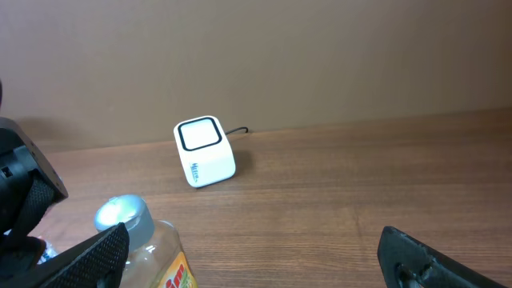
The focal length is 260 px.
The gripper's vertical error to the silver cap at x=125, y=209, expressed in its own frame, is 3 centimetres down.
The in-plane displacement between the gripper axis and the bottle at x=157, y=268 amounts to 6 centimetres to the left and 7 centimetres down.
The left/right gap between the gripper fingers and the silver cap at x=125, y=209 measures 8 centimetres to the left.
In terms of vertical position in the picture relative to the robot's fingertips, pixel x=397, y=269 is further down.
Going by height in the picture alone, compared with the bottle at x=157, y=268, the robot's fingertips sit higher.
